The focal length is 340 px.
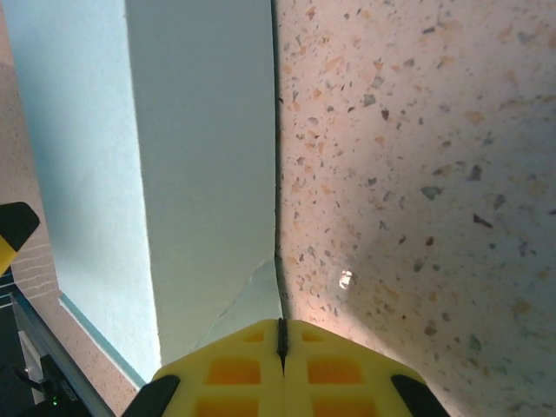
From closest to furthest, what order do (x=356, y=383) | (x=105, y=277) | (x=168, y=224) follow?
(x=356, y=383)
(x=168, y=224)
(x=105, y=277)

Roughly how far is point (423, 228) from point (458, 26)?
43 millimetres

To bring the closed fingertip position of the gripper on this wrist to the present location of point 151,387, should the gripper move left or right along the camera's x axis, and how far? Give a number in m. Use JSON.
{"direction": "left", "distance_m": 0.024}

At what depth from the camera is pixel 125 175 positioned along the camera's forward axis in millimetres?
88

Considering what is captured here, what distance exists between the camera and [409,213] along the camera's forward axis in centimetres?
8.2

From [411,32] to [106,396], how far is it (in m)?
0.354

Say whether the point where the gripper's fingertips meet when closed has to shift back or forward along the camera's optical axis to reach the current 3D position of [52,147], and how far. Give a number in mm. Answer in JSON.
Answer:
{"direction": "forward", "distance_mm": 37}

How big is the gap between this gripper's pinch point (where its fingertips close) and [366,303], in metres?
0.025

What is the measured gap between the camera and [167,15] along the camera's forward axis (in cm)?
7.8

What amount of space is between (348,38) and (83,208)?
0.102 meters

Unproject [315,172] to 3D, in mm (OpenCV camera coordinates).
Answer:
(10, -11, 98)

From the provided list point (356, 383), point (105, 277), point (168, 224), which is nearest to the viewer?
point (356, 383)

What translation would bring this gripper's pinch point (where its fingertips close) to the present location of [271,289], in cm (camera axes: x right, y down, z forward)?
(-0.4, -0.9, 2.1)

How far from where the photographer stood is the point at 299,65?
95 millimetres

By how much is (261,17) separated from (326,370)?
9.1 cm

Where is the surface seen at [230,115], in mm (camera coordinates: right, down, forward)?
(-13, -27, 93)

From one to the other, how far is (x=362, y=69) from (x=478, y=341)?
0.069m

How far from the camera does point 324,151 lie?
9.5 cm

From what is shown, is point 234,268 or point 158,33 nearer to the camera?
point 158,33

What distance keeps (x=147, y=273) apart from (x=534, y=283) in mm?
89

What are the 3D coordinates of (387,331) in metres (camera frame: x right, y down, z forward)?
(0.029, 0.032, 0.092)

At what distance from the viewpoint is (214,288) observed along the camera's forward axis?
3.93 inches

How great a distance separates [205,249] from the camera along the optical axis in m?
0.096

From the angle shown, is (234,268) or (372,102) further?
(234,268)

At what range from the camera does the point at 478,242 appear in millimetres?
72

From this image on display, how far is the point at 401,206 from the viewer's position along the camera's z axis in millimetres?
83
